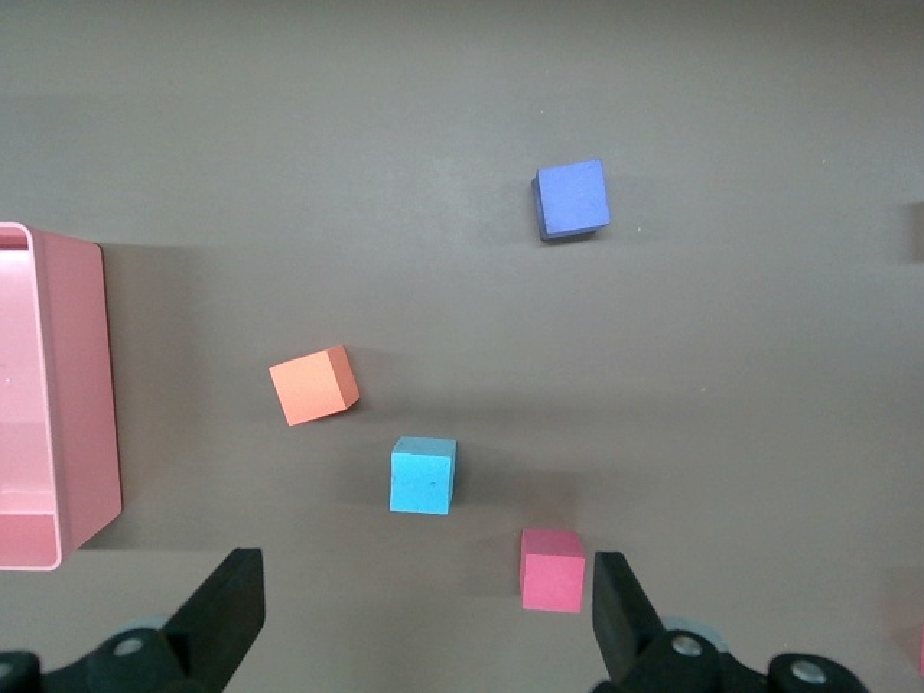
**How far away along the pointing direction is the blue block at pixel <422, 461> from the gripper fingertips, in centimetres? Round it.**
37 centimetres from the fingertips.

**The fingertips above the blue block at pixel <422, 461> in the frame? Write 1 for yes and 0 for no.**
0.

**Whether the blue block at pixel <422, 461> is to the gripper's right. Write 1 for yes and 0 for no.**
0

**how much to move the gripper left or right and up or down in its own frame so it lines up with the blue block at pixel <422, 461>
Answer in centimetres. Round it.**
Shift 3 centimetres to the left and 7 centimetres down.

